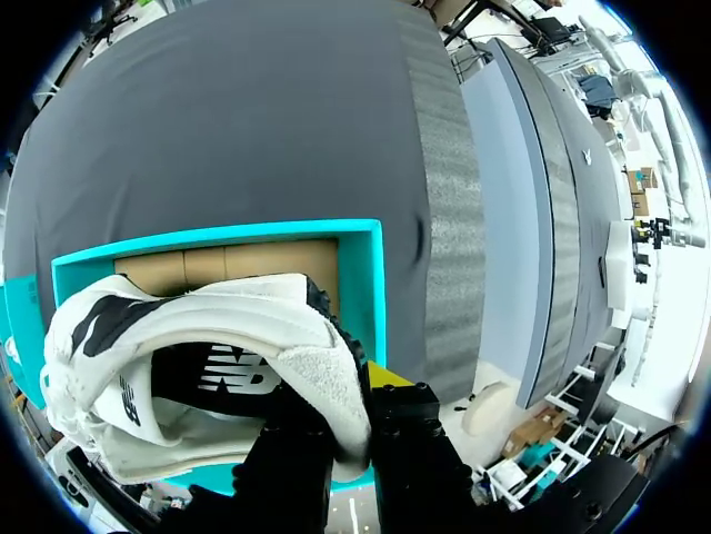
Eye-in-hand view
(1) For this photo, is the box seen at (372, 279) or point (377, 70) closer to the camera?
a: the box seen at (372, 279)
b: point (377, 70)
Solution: a
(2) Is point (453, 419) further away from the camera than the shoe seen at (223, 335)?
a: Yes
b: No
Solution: a
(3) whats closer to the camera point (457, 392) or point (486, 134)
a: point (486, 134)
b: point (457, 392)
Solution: b
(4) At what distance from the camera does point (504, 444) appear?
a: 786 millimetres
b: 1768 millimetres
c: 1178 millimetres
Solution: b
